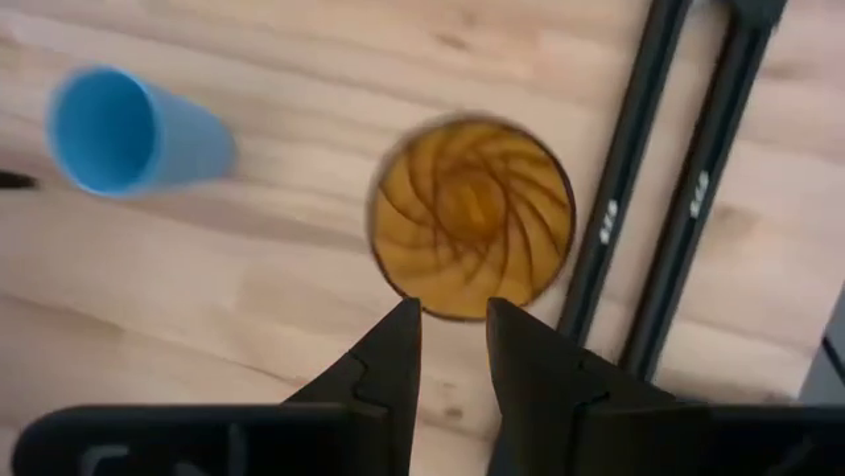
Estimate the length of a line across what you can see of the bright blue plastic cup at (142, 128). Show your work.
Physical size ≈ 7.5 cm
Endpoints: (111, 196), (161, 89)
Apparent size = √((161 − 111)² + (196 − 89)²) = 118 px
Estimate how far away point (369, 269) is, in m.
0.360
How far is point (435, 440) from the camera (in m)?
0.370
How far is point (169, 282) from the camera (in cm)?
38.3
